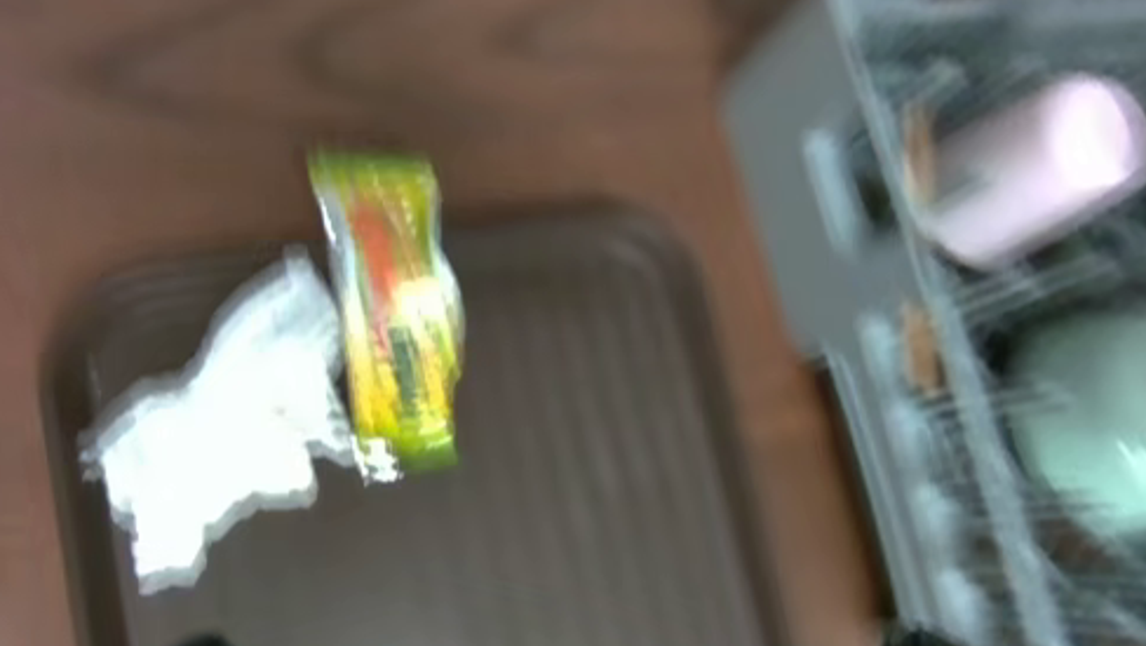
Prompt: How far does the yellow-green snack wrapper at [376, 189] extend at its longest?
Response: It's 13.8 cm long.

Prompt: Camera-to-white tissue at [210, 438] range?
Response: It's 30.1 cm away.

